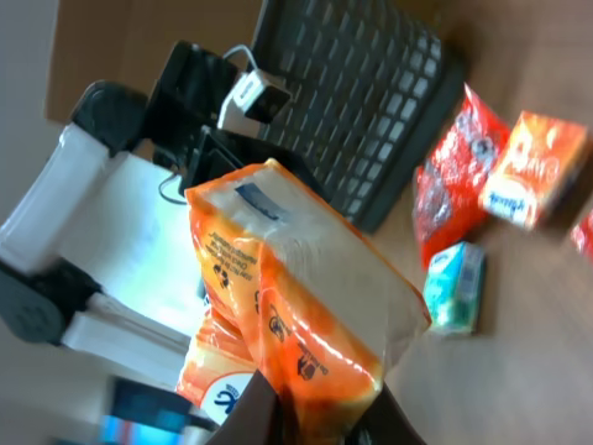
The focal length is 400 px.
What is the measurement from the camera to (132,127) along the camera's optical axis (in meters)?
0.433

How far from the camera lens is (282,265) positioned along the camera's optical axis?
7.1 centimetres

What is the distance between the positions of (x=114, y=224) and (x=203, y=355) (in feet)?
9.994

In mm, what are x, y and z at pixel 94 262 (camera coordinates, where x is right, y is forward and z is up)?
(-1459, 2980, -292)

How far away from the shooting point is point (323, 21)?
496 mm

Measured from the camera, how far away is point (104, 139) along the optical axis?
438mm

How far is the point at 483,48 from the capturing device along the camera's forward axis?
510 mm

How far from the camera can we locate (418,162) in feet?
1.932

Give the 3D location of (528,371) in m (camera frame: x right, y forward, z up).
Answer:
(0.152, 0.253, -0.098)

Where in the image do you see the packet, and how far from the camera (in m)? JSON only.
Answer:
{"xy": [298, 278], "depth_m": 0.070}

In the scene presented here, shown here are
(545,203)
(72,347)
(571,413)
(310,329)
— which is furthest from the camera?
(72,347)

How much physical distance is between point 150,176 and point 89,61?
1961 mm

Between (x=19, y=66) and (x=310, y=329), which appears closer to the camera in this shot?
(x=310, y=329)

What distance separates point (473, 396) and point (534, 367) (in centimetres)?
6.3

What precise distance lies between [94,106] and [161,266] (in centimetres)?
271.6

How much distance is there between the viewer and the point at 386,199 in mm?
640

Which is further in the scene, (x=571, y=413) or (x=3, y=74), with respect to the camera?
(x=3, y=74)

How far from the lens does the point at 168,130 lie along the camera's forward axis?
0.441 m
